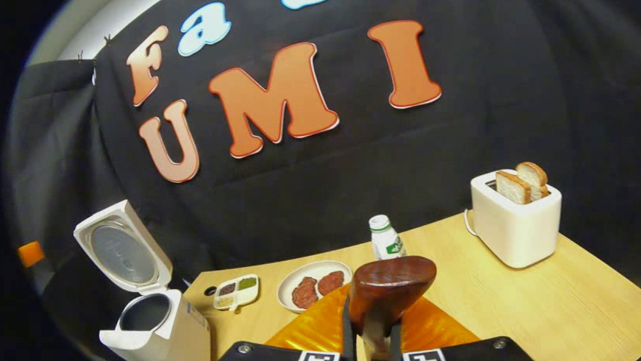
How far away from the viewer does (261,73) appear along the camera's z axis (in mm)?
689

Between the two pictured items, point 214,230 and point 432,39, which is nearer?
point 432,39

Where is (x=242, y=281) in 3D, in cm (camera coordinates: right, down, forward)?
(-26.2, 36.0, 72.0)

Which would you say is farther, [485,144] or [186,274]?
[186,274]

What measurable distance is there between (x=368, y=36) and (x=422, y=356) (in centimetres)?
77.8

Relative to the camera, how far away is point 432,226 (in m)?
0.651

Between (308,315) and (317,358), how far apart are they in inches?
1.44

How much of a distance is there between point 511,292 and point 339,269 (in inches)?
16.46

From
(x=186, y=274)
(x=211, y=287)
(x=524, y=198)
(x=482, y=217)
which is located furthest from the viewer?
(x=186, y=274)

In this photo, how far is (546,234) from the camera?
0.297 m

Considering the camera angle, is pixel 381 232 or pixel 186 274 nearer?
pixel 381 232

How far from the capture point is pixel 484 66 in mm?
573

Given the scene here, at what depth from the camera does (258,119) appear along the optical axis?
0.730 m

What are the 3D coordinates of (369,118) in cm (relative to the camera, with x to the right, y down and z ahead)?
(13.5, -20.0, 68.4)

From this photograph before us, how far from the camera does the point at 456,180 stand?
70.2cm

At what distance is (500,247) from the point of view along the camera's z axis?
0.381m

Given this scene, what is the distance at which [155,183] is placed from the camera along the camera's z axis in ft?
3.037

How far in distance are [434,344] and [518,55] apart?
2.997ft

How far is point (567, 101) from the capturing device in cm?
49.0

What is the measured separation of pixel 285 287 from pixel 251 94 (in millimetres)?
629

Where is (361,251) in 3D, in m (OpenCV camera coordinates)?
(0.111, 0.228, 0.682)

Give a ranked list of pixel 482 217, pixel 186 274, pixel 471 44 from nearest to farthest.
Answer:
pixel 482 217, pixel 471 44, pixel 186 274

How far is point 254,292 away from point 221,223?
375mm
